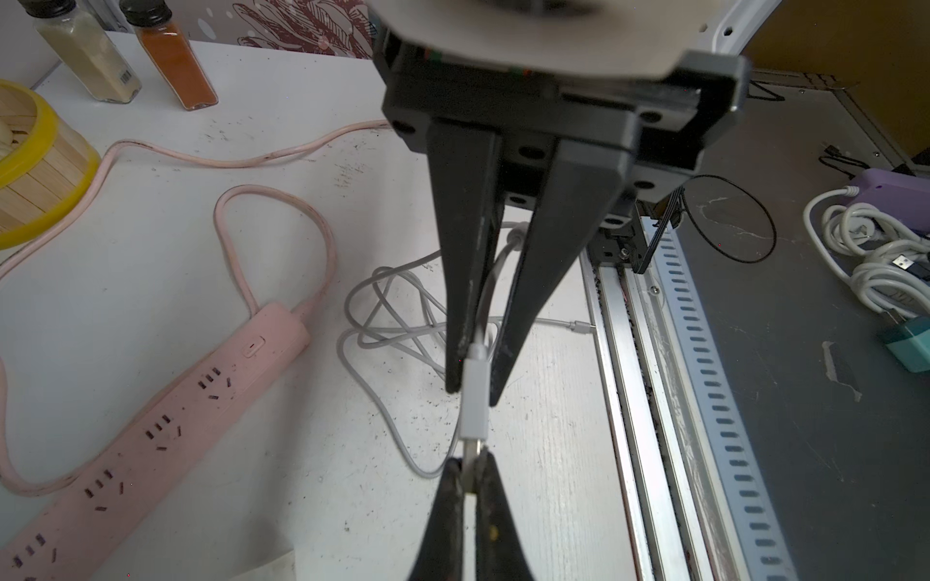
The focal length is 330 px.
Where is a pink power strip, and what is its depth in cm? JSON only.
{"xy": [82, 513], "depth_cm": 21.8}
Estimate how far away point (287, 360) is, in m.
0.29
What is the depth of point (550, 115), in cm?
8.9
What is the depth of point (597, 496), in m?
0.28
